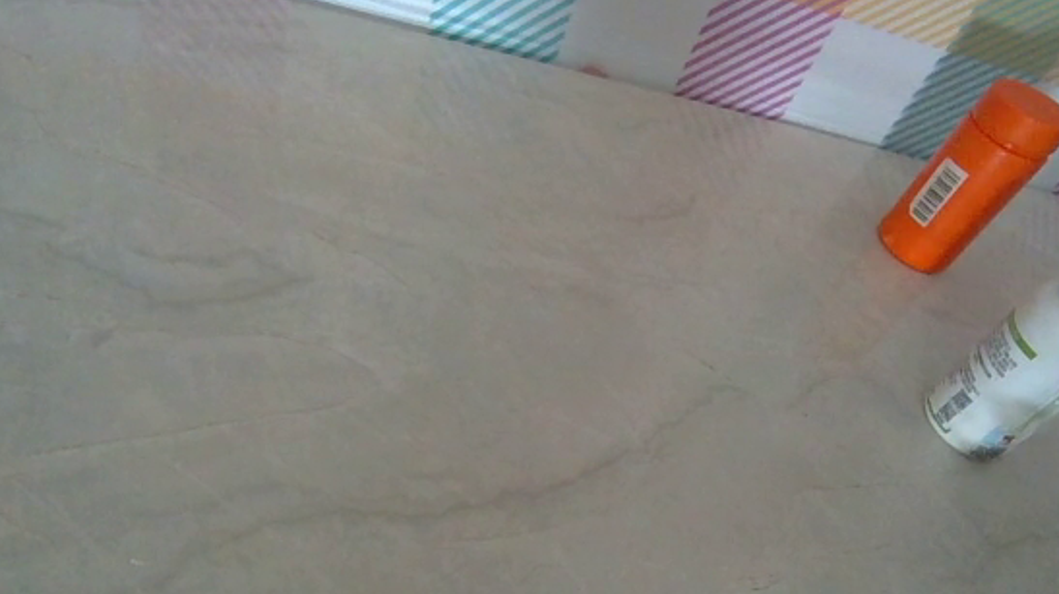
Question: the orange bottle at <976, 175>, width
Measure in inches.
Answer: 1.9 inches

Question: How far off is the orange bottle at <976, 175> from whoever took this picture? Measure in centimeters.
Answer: 43.4 centimeters

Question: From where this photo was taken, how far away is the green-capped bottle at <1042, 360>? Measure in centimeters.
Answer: 33.8 centimeters

